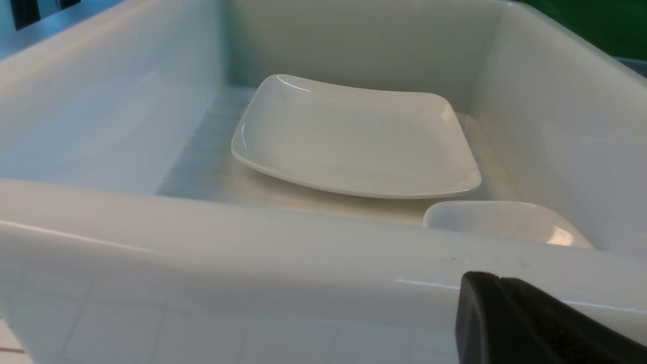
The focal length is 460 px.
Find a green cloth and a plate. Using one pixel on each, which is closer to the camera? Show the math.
Green cloth: pixel (607, 21), depth ≈ 59.9 cm
Plate: pixel (349, 140), depth ≈ 49.8 cm
Compare the depths: 49.8 < 59.9
Closer to the camera: plate
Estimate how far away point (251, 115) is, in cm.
50.8
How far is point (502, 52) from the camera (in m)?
0.528
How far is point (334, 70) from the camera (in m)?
0.573
